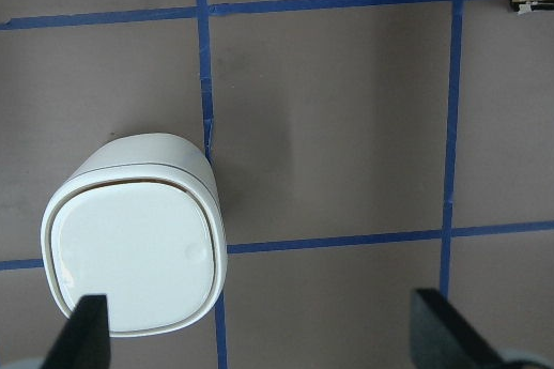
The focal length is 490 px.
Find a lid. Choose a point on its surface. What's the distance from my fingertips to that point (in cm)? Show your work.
Where the fingertips would meet: at (257, 305), depth ≈ 16.0 cm
Lid: at (129, 241), depth ≈ 34.3 cm
Ahead = object depth - fingertip depth = 34.3 - 16.0 = 18.3 cm
Right of the fingertips ≈ -7.6 cm
Down from the fingertips ≈ 2.4 cm
Straight-line distance = √(ahead² + right² + down²) = √(18.3² + (-7.6)² + 2.4²) = 20.0 cm
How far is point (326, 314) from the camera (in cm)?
52.0
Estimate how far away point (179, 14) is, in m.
0.45
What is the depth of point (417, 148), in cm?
48.2
